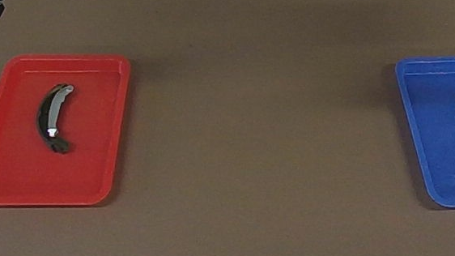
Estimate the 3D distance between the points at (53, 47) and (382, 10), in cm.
77.2
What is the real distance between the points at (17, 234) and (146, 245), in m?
0.23
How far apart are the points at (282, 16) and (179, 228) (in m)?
0.55
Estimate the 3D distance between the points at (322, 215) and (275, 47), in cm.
40.0
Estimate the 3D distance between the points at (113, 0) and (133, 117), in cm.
34.3
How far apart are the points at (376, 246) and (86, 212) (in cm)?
52.2
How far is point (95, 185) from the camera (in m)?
0.92
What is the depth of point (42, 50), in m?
1.11
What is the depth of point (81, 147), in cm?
97.2
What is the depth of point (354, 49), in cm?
113.3
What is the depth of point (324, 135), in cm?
100.1
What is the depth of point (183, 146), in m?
0.98
